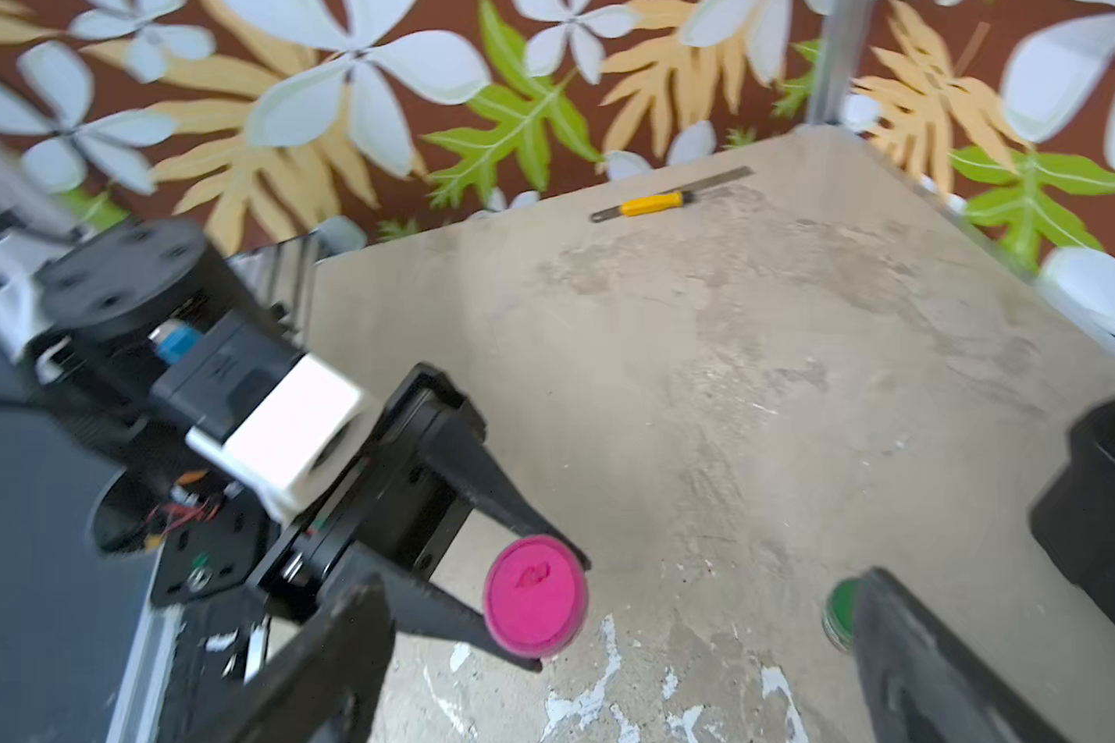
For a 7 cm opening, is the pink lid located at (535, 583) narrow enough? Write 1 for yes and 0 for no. 1
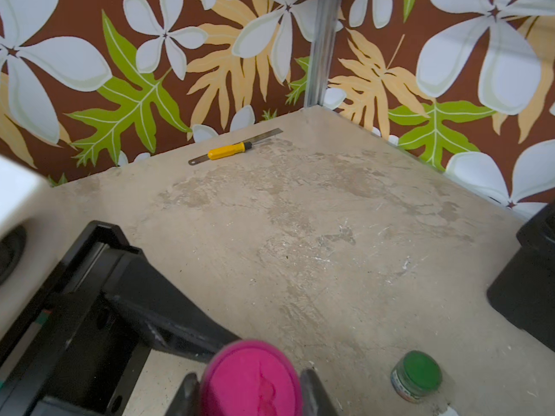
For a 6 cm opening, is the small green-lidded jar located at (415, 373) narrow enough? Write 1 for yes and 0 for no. 1
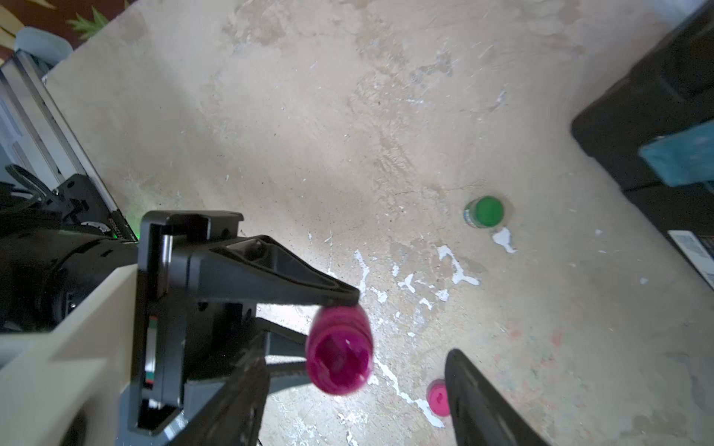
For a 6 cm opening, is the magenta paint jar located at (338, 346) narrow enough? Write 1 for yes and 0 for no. 1
